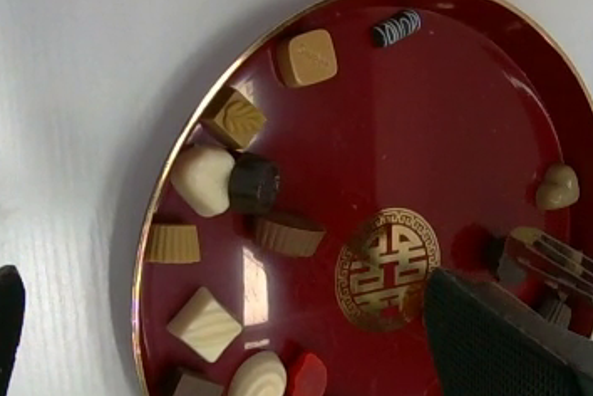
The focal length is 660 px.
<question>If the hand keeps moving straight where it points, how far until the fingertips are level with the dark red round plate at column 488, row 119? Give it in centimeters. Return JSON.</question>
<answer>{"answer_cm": 19.3}</answer>
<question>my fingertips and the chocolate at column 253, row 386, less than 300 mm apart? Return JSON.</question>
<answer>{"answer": true}</answer>
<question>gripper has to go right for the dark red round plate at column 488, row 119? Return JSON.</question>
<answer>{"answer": true}</answer>
